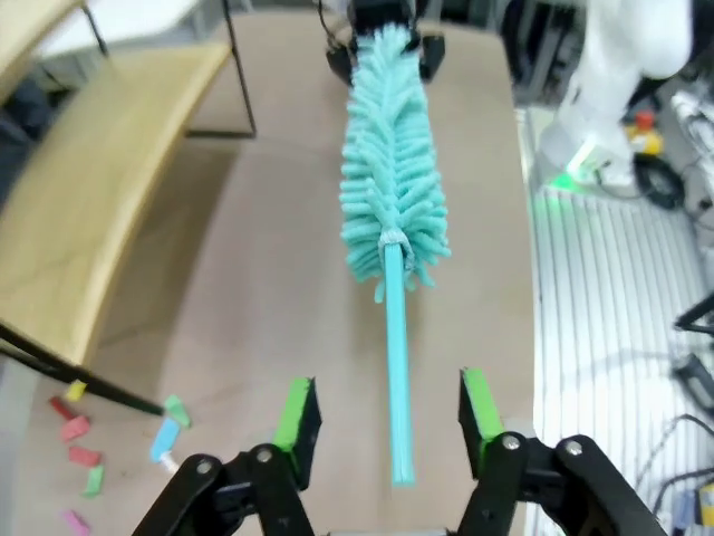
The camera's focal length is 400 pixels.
(1) How much more distant from the viewpoint is the spot at x=674, y=297 than the spot at x=278, y=197? Round it.
Solution: 10 cm
(2) What is the depth value of the spot at x=56, y=353? Round it.
Solution: 25 cm
(3) Estimate how far from the lens the spot at x=588, y=160 is. Round it.
Solution: 68 cm
(4) I need the actual distance from the spot at x=278, y=197 to the spot at x=56, y=353, not the on-screen one. Round it.
Solution: 34 cm
(5) Work out how far the spot at x=558, y=16 is from the camera's viewpoint. Round it.
Solution: 141 cm
(6) How far would I have to move to get from the spot at x=558, y=16 to the spot at x=482, y=59 in a straight line? Round it.
Solution: 125 cm
